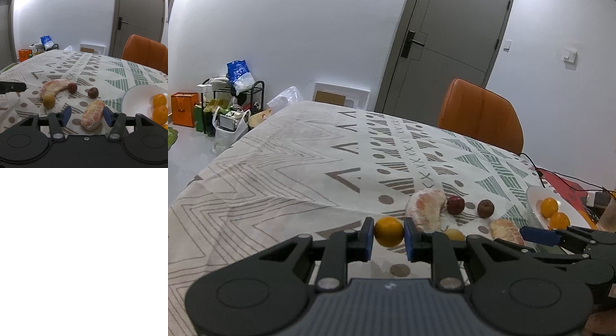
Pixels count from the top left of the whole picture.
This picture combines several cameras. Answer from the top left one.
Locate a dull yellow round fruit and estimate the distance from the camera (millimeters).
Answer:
[49,101], 179 millimeters

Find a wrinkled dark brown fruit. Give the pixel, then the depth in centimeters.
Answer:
[93, 92], 21.0 centimeters

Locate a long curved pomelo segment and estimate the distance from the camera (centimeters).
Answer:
(53,88), 22.0 centimeters

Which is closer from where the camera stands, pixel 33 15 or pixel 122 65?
pixel 122 65

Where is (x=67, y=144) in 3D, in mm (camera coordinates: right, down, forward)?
(-10, 36, 49)

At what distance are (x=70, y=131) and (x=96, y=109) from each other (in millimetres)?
59

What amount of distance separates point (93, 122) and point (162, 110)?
138 mm

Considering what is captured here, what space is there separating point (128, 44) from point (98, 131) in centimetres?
63.5

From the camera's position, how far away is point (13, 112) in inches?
6.26

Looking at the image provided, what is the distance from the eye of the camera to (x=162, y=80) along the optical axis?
31.6cm

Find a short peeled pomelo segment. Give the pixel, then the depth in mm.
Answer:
(92, 115), 131 mm

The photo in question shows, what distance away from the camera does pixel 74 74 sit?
287 millimetres

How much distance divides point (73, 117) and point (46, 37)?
196.8cm

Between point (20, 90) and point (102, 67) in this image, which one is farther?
point (102, 67)

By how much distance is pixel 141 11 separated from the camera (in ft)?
3.347

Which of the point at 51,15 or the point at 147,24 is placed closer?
the point at 147,24

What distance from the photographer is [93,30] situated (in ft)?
4.860

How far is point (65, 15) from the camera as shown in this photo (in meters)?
1.459

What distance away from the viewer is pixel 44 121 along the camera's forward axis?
0.084 metres

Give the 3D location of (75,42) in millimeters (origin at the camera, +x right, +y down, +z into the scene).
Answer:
(-160, -783, 1695)

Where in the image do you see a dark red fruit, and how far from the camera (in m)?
(72, 87), 0.222 m

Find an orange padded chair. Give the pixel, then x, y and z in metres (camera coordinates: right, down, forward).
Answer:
(148,54), at (0.516, -0.239, 0.618)

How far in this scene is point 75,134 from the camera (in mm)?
142
